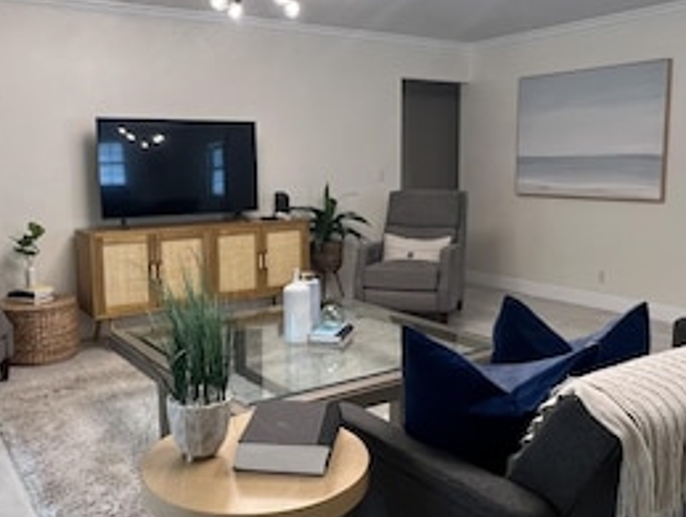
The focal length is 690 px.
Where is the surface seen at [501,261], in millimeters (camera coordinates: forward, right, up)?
(6545, 1483, -22)

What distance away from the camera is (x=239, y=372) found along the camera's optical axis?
286cm

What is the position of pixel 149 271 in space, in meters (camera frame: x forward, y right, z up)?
(4.66, -1.33, -0.09)

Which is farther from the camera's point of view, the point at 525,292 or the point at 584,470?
the point at 525,292

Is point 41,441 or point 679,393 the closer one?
point 679,393

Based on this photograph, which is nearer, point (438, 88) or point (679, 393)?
point (679, 393)

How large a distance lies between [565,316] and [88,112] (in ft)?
12.8

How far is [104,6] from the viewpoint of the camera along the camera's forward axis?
4668 millimetres

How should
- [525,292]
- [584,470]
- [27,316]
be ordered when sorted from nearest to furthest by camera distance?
[584,470], [27,316], [525,292]

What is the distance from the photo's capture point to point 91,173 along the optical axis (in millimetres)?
4785

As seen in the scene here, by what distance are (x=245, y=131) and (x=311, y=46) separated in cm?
101

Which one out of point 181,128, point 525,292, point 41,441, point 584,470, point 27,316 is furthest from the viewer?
point 525,292

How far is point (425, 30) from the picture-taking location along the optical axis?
590 cm

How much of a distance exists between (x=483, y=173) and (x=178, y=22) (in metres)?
3.15

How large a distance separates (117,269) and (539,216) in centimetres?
365

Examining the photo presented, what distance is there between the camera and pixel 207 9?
16.4 feet

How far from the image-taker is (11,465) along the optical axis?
2787 mm

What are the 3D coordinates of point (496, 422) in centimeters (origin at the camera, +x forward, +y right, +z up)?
(160, 35, -38)

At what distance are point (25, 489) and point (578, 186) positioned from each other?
4753 mm

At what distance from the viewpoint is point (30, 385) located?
148 inches

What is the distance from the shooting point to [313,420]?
166cm

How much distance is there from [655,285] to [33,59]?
4.77m

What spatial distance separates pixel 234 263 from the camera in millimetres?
5050
